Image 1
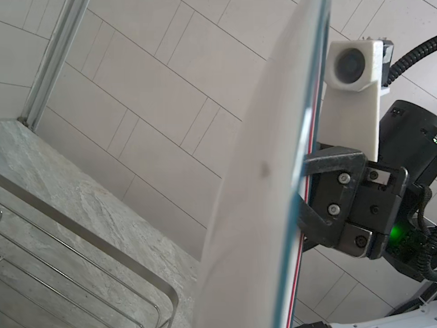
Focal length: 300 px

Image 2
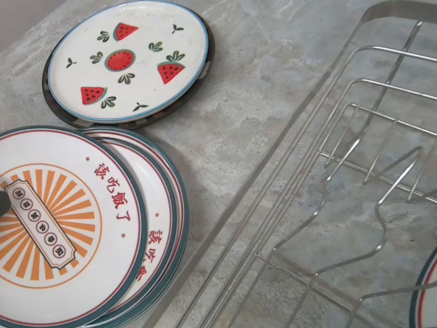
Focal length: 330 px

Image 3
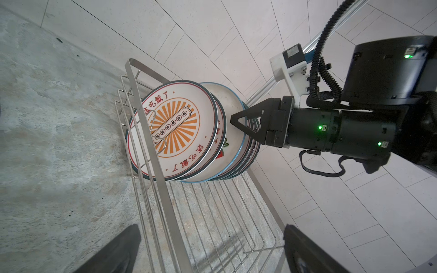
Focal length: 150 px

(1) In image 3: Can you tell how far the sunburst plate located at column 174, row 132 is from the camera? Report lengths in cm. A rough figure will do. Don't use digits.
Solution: twenty-eight centimetres
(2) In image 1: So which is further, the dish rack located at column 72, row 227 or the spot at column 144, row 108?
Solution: the spot at column 144, row 108
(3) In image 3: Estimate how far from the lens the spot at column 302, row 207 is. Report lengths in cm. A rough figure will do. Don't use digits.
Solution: seventy centimetres
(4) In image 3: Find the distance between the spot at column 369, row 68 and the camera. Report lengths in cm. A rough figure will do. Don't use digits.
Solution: sixteen centimetres
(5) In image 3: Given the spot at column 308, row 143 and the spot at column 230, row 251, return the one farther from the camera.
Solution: the spot at column 230, row 251
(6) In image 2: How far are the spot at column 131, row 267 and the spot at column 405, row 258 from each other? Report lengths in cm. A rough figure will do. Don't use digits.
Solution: twenty-one centimetres
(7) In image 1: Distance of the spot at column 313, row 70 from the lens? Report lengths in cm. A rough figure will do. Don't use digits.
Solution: eight centimetres
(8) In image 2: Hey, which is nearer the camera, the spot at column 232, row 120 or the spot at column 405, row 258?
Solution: the spot at column 405, row 258
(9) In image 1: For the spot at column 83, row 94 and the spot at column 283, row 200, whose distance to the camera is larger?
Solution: the spot at column 83, row 94
